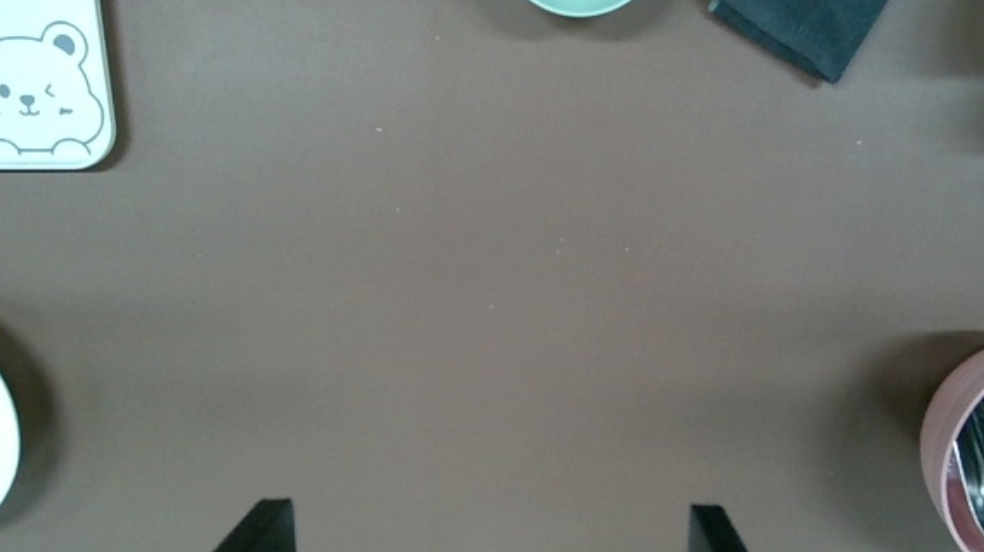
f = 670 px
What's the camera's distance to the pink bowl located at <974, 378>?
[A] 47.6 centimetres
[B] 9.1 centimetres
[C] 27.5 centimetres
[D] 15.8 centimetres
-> A
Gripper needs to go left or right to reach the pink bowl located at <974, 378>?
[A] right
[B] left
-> A
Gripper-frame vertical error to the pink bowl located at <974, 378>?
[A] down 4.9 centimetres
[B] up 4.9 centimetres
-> A
